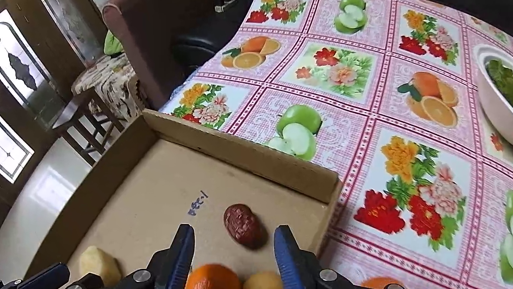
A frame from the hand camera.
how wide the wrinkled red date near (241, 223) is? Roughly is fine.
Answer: ~22 millimeters
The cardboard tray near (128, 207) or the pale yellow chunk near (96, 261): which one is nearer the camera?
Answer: the pale yellow chunk
